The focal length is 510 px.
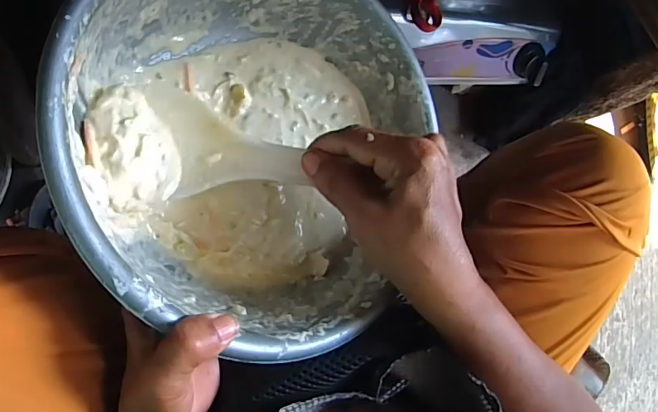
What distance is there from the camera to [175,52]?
1.014 ft

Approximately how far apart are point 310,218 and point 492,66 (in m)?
0.397

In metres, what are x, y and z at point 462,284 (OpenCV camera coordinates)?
(0.068, 0.037, 0.246)

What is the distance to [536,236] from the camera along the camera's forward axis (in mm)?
341

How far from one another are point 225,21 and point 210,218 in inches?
5.29

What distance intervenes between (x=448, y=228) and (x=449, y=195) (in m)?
0.019

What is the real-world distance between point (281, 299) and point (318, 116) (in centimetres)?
12.3

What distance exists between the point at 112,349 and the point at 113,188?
0.305ft

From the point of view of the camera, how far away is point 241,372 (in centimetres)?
27.7

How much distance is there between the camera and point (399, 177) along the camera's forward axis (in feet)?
0.809

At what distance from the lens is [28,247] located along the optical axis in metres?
0.247

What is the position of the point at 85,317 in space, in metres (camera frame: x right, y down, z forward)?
(-0.130, 0.063, 0.252)

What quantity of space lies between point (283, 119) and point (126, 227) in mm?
127

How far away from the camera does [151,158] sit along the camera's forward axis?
0.853 ft

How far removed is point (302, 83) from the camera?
1.125 ft

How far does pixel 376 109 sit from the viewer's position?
1.163 feet

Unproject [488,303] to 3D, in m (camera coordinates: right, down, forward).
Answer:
(0.086, 0.049, 0.257)

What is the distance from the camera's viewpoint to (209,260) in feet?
0.976
